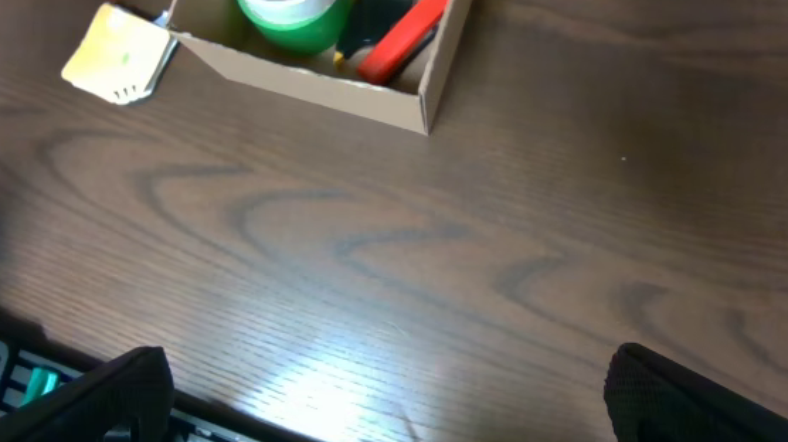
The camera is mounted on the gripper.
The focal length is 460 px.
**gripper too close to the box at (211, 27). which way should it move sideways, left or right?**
Right

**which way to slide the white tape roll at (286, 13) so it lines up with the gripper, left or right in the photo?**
Right

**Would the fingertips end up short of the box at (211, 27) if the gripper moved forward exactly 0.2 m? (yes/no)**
Yes

